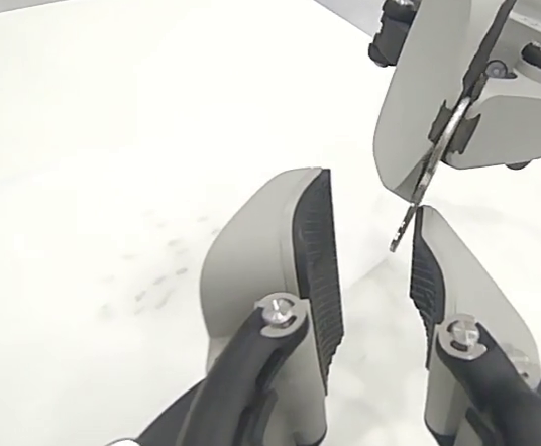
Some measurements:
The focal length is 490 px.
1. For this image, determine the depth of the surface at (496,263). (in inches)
Maybe 17 inches.
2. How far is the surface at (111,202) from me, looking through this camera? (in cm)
The depth is 36 centimetres.
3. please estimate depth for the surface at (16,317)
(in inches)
Estimated at 11 inches.
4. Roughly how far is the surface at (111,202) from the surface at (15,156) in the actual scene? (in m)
Approximately 0.07 metres.
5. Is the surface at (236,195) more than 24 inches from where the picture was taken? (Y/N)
N
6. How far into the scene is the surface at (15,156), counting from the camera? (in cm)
That's 37 centimetres.
